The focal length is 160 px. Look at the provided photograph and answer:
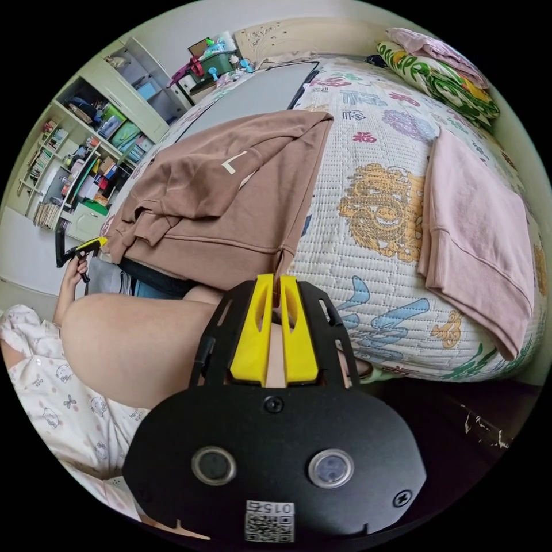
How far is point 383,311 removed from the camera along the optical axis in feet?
0.589

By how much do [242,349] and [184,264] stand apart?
0.840 feet

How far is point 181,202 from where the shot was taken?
0.262m

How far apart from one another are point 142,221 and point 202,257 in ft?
0.702

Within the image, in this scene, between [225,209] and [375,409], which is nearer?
[375,409]

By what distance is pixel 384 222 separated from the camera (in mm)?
188

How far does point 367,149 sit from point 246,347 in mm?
365

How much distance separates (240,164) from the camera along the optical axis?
0.771ft

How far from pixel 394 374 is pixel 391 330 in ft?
0.541

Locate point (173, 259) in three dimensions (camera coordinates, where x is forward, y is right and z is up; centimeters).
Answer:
(27.6, -19.9, 4.2)

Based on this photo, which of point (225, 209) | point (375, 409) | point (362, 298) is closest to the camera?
point (375, 409)

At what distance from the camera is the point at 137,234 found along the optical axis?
11.16 inches

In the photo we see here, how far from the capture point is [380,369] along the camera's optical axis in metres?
0.265

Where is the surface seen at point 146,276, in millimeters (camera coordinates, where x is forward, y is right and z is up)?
(323, -319, 12)

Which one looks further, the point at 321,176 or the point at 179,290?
the point at 179,290

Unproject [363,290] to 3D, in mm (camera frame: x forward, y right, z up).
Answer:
(188, 109, -12)

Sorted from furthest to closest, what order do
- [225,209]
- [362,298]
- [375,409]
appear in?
[225,209]
[362,298]
[375,409]

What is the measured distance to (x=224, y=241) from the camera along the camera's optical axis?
0.793 ft

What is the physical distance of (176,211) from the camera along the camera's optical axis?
265 mm

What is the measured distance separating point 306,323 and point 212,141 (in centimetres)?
45.4

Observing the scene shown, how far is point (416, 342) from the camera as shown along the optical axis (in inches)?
6.50

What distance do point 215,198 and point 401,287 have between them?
1.006ft
